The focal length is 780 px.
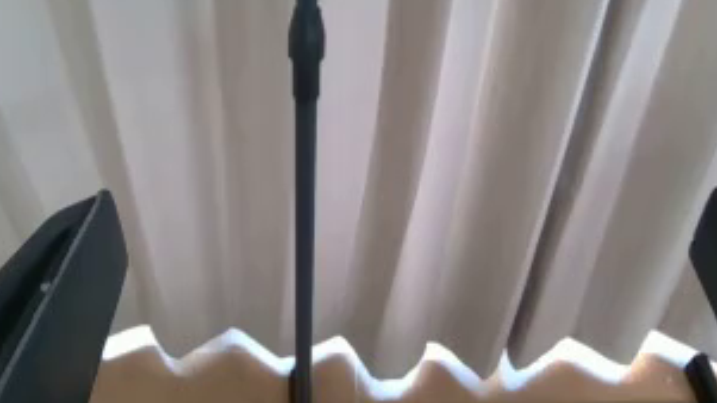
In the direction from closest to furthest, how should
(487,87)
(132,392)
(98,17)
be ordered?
(98,17) < (487,87) < (132,392)

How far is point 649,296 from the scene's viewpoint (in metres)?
1.324

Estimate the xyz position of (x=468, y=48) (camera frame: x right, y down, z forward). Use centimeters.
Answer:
(13.9, -19.3, 100.6)

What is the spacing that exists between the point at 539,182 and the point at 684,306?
1.700ft

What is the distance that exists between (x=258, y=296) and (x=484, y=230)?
16.08 inches

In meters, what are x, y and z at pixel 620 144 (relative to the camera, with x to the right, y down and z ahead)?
(0.374, -0.081, 1.120)

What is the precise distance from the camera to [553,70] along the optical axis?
1.004 metres

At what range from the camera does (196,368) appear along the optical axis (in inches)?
57.23

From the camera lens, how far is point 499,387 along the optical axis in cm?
144.1

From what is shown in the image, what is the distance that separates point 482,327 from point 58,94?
2.573 feet

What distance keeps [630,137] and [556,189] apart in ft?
0.416

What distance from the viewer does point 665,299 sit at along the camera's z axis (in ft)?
4.528

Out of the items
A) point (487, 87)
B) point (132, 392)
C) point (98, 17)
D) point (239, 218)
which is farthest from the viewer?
point (132, 392)

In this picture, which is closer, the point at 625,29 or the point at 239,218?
the point at 625,29

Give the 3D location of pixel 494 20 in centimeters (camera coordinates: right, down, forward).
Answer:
(17.1, -22.7, 99.6)

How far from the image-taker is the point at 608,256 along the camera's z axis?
4.276 feet

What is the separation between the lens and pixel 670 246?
48.38 inches

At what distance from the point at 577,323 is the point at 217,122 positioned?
767 millimetres

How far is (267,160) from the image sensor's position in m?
1.125

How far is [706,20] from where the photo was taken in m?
1.002

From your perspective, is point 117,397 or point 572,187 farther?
point 117,397

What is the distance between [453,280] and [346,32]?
51.8cm

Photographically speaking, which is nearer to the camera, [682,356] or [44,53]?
[44,53]
